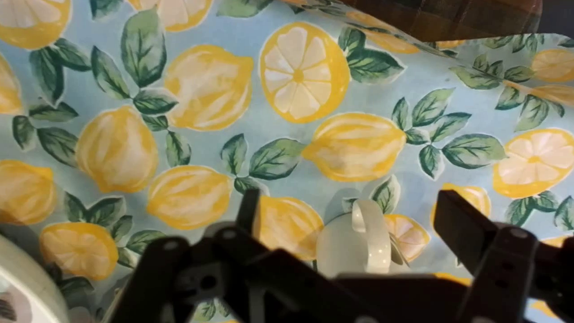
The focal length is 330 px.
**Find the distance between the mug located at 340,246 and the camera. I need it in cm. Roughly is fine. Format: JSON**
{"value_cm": 30}

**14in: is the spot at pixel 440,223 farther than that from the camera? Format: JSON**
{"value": false}

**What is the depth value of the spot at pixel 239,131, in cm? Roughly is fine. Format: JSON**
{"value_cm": 29}

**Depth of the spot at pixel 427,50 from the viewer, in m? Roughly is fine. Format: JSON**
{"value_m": 0.29}

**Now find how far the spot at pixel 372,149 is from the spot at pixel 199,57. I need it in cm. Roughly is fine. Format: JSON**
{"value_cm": 17}

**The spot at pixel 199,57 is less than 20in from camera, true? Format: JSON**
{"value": true}

